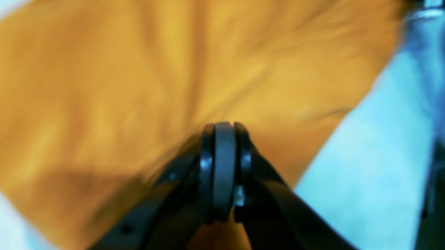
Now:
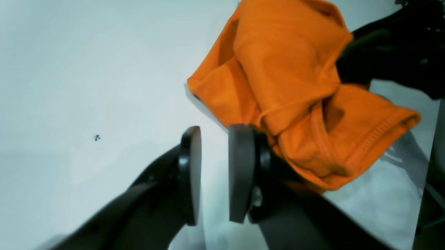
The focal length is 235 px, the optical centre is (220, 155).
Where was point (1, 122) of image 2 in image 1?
out of view
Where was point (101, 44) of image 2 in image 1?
out of view
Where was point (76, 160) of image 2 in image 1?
out of view
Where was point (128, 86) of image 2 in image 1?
out of view
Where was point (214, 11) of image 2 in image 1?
out of view
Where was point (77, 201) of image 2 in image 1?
out of view
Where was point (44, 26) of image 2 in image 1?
out of view
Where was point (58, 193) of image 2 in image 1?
out of view
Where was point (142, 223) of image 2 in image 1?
on the gripper
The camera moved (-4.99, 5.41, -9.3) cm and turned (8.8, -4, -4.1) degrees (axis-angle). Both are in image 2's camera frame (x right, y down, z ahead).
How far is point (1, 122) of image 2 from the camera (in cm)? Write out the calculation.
Same point in image 1: out of view, so can't triangulate
Depth by eye ~ 12.1 cm
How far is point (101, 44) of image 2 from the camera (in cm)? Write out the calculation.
Same point in image 1: out of view, so can't triangulate
Depth by eye ~ 15.6 cm
